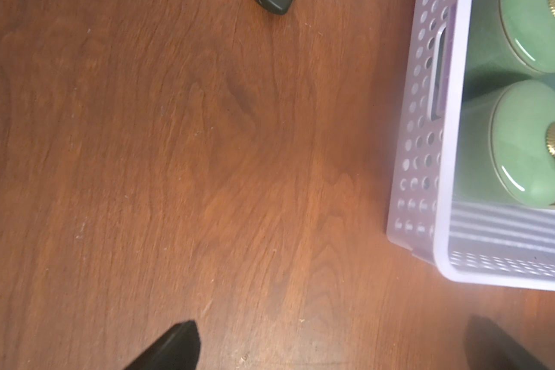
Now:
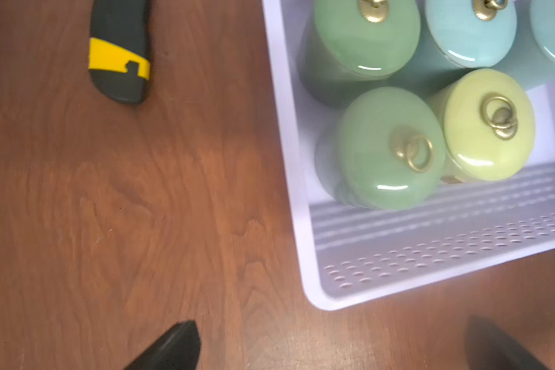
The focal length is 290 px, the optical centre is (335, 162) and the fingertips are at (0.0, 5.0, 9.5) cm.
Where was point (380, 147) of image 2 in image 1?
[536, 135]
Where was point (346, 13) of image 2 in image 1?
out of view
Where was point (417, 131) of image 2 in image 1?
out of view
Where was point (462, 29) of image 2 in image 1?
out of view
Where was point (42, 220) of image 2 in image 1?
[148, 89]
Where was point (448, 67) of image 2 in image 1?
out of view
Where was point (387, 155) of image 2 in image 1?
[542, 144]
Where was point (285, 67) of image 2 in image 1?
[466, 30]
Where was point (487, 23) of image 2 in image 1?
out of view
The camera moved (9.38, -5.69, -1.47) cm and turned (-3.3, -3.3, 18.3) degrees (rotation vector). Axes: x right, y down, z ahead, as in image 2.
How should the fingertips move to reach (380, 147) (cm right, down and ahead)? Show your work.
Same point in image 1: (536, 135)
Lens distortion: small
Without the rotation = (536, 135) rotated by (3.3, 3.3, -18.3) degrees = (542, 49)
Disparity in x = 542 − 380 = 162 px
Pixels from centre = 542 − 335 = 207 px
Depth = (focal length × move right − pixels from centre × move ahead) / disparity = (290 × 9.38 − 207 × (-1.47)) / 162 = (2720.2 − (-304.29)) / 162 = 3024.49 / 162 = 18.7 cm
Right of the camera = (x − centre x) × depth / focal length = (380 − 335) × 18.7 / 290 = 2.9 cm
Down from the camera = (y − centre y) × depth / focal length = (147 − 162) × 18.7 / 290 = -1.0 cm
Offset = (right, down, depth) − fingertips = (2.9, -1.0, 18.7) − (0.0, 5.0, 9.5) = (2.9, -6.0, 9.2) cm
Between the fingers? no
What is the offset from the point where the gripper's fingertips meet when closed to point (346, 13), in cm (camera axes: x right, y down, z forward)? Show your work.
Same point in image 1: out of view, so can't triangulate
Depth by eye ≈ 19.0 cm
Right of the camera ≈ 0.7 cm
Down from the camera ≈ -9.1 cm
Offset = (right, down, depth) − fingertips = (0.7, -9.1, 19.0) − (0.0, 5.0, 9.5) = (0.7, -14.1, 9.5) cm
Between the fingers? no
